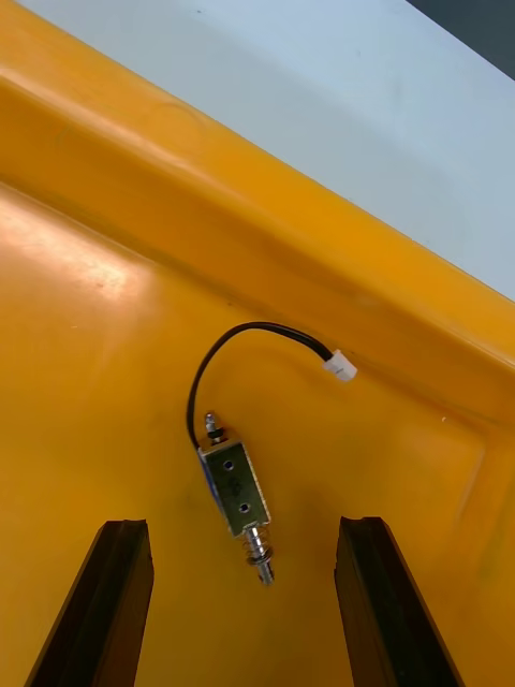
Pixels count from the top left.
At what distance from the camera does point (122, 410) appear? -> 14.0 cm
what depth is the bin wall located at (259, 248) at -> 9.8 cm
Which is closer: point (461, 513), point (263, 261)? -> Point (263, 261)
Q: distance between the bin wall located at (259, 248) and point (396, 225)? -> 9.4 cm
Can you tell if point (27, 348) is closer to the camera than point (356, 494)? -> Yes
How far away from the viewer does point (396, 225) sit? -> 16.9 cm
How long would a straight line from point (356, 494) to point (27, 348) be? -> 12.7 cm
